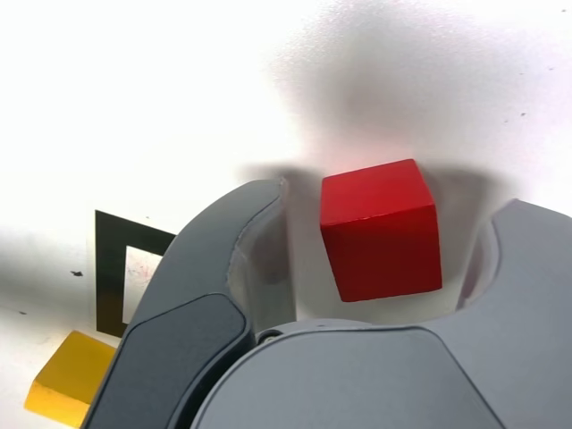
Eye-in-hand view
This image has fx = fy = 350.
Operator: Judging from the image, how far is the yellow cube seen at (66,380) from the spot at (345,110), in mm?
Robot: 235 millimetres
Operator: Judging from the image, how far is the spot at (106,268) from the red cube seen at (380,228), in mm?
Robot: 165 millimetres
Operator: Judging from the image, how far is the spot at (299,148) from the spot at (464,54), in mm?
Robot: 71 millimetres
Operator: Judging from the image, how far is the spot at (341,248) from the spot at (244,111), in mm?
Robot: 70 millimetres
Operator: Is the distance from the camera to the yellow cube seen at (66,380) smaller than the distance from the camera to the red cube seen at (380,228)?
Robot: no
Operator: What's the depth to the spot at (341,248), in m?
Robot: 0.130 metres
